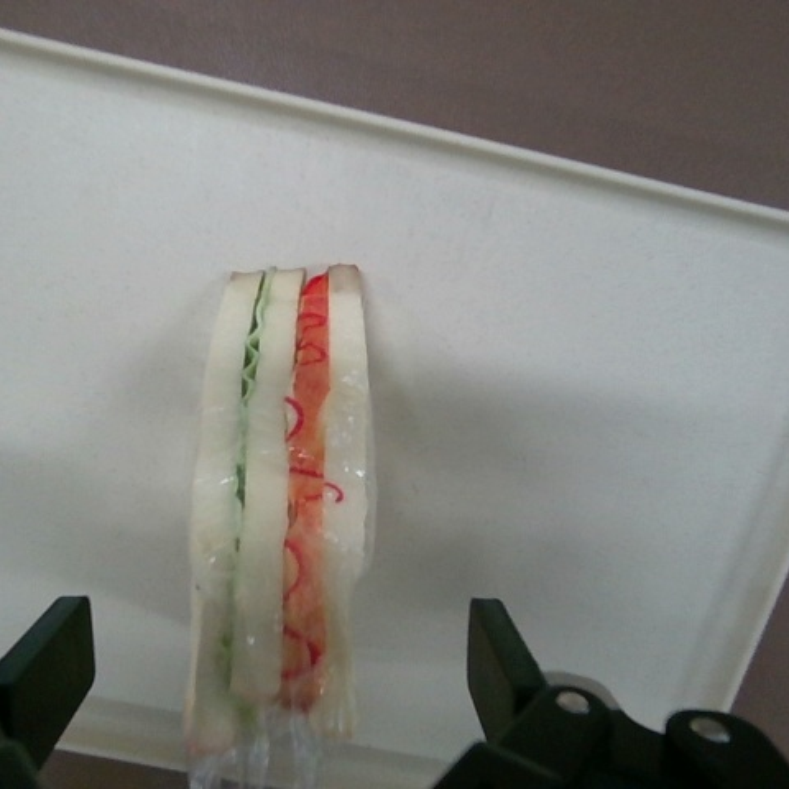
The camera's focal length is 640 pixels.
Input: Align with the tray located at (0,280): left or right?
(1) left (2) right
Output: (1) left
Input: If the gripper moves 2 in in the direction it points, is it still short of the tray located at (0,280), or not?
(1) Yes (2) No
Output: (1) Yes
